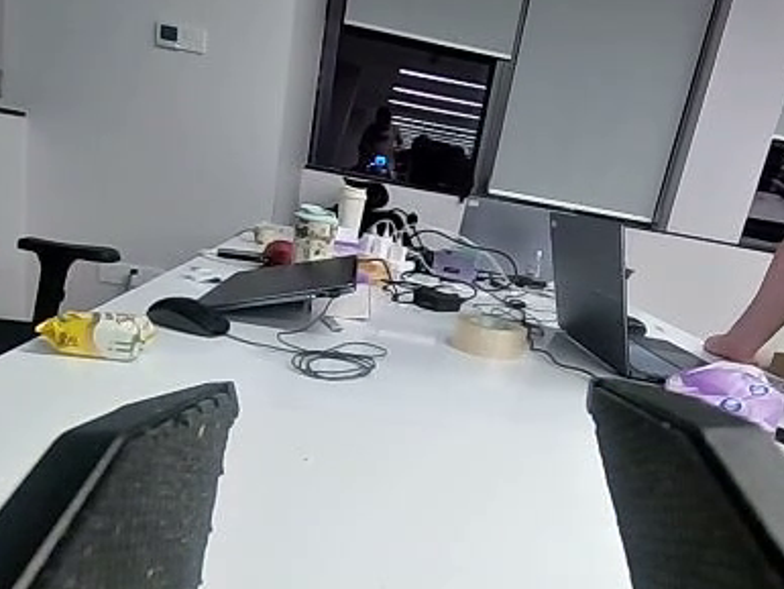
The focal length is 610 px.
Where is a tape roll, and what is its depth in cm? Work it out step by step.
Pixel: (483, 335)
Edge pixels: (455, 330), (527, 344)
Span in pixels = sqrt((527 - 455)^2 + (344 - 330)^2) = 73 px
True span: about 11.1 cm
Distance = focal length * true span / span in pixels = 610 * 11.1 / 73 = 92.8 cm
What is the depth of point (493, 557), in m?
0.411
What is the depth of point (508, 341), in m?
0.921
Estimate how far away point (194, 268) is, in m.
1.112
